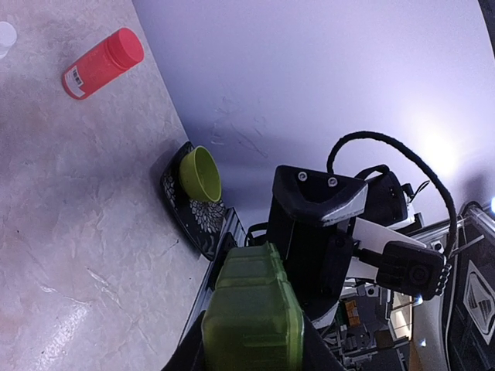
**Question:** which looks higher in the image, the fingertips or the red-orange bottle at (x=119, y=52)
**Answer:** The red-orange bottle at (x=119, y=52).

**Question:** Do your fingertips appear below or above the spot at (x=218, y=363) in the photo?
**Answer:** Above.

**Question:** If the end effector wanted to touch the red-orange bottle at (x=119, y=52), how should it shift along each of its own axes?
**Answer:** 148 mm to the left, then 109 mm up, then 242 mm forward.

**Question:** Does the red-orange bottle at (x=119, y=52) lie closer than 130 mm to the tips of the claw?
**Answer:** Nope.

